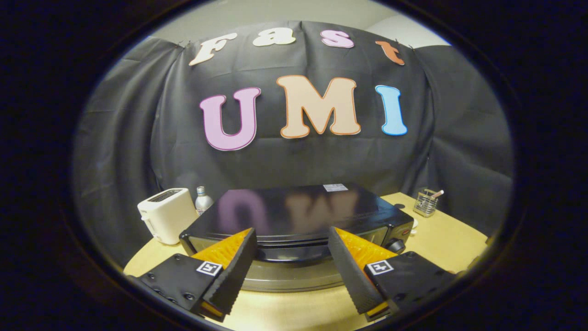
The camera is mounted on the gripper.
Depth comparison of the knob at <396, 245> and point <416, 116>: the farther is point <416, 116>.
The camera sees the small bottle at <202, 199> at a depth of thirty-nine centimetres.
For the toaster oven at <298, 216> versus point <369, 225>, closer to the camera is point <369, 225>.
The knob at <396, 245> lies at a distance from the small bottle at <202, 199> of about fifty centimetres.
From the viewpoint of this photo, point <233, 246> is ten centimetres away.
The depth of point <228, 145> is sixty centimetres.
